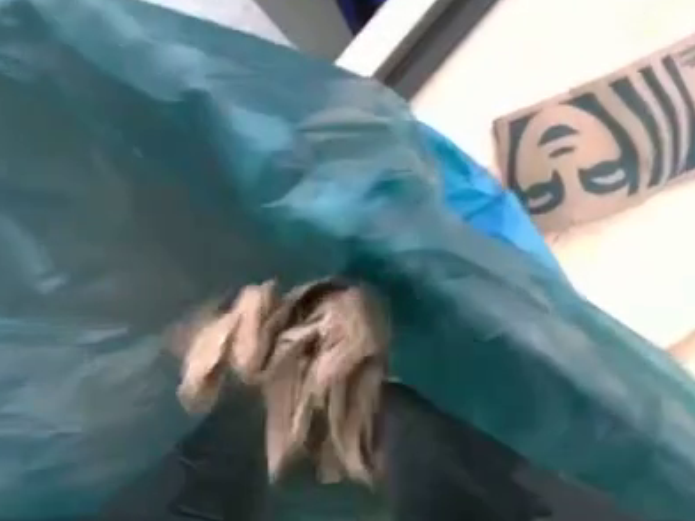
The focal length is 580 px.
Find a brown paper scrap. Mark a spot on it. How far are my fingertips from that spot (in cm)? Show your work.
Where the fingertips would meet: pixel (332, 413), depth: about 11.0 cm
Brown paper scrap: pixel (651, 126), depth: about 27.0 cm
Ahead = object depth - fingertip depth = 27.0 - 11.0 = 16.0 cm
Right of the fingertips: about 16.6 cm
Down from the fingertips: about -10.7 cm
Total distance = sqrt(ahead^2 + right^2 + down^2) = sqrt(16.0^2 + 16.6^2 + (-10.7)^2) = 25.4 cm
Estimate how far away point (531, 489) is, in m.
0.065
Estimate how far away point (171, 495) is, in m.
0.063
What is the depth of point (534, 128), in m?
0.280
